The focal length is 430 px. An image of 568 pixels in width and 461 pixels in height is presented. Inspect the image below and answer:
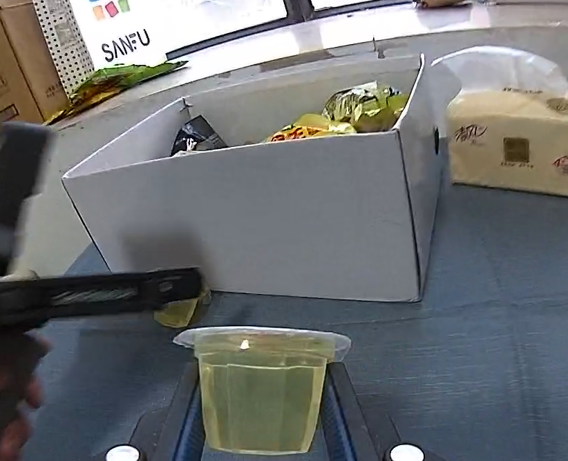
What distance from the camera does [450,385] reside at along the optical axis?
0.208 metres

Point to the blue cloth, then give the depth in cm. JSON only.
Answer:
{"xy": [545, 342], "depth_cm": 20.9}

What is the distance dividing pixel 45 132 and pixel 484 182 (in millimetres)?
349

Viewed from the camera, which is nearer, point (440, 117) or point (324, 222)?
point (324, 222)

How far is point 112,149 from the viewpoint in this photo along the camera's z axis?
1.284 ft

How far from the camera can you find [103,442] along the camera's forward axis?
0.753ft

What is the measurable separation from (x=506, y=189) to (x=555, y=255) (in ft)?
0.335

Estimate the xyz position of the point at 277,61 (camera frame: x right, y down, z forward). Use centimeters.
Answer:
(-0.6, -20.5, 48.8)

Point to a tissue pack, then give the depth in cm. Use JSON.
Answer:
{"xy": [521, 142], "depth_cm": 31.7}

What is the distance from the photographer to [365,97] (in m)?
0.337

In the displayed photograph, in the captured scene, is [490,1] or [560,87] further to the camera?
[490,1]

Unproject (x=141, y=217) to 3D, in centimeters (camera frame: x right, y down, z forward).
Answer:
(-11.1, -1.2, 32.0)

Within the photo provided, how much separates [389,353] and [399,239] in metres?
0.068

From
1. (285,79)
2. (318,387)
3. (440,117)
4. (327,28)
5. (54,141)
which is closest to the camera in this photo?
(318,387)

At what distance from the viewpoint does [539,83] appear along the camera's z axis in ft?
0.999

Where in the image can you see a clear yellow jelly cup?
[258,384]

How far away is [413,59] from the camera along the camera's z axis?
1.199 feet

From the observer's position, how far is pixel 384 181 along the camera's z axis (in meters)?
0.228

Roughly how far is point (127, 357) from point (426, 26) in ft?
1.634

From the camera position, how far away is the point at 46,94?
0.768 meters

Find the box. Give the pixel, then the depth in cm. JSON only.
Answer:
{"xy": [269, 225], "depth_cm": 27.6}
